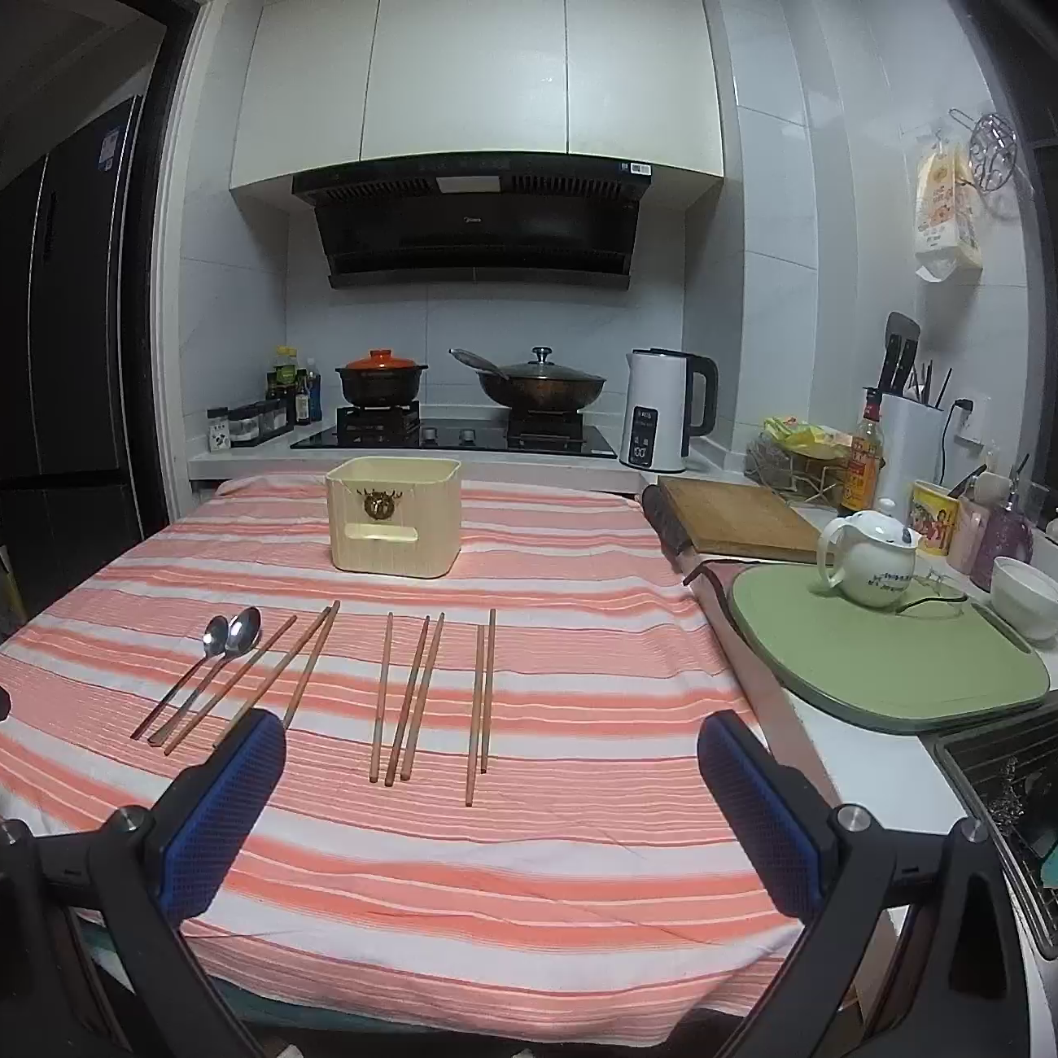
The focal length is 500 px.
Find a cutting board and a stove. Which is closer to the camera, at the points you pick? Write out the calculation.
Cutting board: pixel (726, 519), depth ≈ 62.8 cm
Stove: pixel (360, 427), depth ≈ 120.7 cm
Depths: 62.8 < 120.7
Closer to the camera: cutting board
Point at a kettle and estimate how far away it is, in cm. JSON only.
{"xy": [875, 545], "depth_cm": 38.7}
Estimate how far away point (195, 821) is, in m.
0.068
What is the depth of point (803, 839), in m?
0.063
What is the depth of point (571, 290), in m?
1.322
